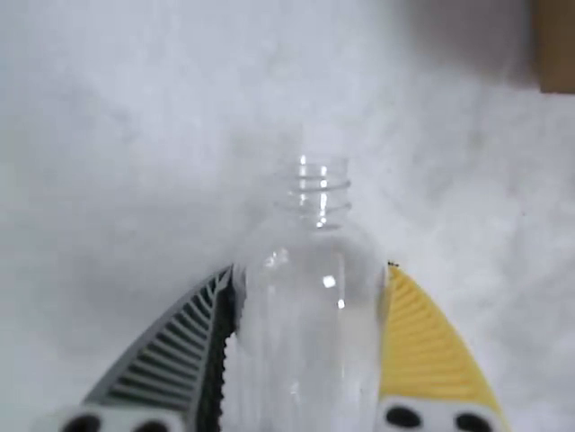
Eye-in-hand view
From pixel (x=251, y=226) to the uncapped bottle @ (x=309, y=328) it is 3.9 centimeters.
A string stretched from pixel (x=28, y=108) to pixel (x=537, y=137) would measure 15.2 centimeters.
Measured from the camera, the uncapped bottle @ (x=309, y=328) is 13.5 centimeters away.
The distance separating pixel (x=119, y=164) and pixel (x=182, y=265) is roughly 3.8 centimeters.
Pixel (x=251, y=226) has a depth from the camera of 13.1 centimeters.
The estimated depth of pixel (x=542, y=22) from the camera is 10.6 centimeters.
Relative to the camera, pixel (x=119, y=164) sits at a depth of 12.7 centimeters.
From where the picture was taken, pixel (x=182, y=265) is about 13.6 centimeters away.
